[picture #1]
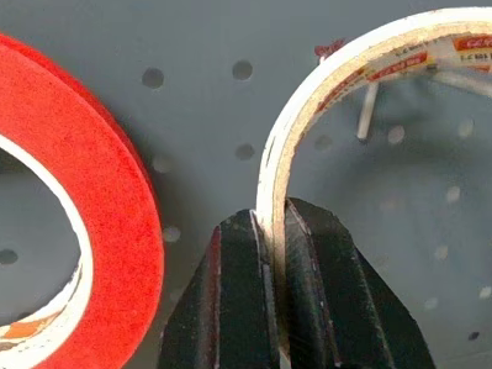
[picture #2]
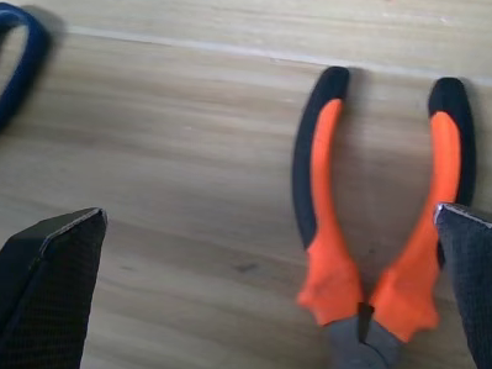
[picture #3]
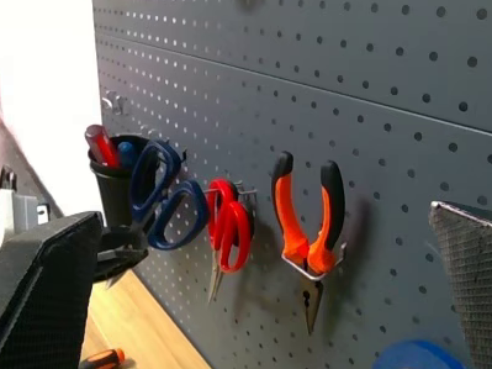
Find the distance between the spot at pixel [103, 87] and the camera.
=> roughly 75.6 cm
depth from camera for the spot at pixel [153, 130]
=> roughly 61.9 cm
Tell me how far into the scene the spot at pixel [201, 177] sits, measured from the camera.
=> roughly 52.9 cm
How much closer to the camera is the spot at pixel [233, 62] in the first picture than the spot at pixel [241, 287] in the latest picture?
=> 37.2 cm
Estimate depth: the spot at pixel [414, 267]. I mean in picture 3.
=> roughly 30.4 cm
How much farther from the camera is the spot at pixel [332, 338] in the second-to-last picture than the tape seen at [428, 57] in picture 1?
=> 4.3 cm
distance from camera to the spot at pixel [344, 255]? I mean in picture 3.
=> roughly 35.5 cm
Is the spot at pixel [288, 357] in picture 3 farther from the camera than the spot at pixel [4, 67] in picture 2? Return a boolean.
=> true
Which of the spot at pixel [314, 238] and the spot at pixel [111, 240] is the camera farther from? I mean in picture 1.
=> the spot at pixel [111, 240]
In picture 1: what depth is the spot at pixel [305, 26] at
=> roughly 13.3 cm
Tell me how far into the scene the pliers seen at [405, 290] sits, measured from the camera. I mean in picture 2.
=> roughly 14.5 cm
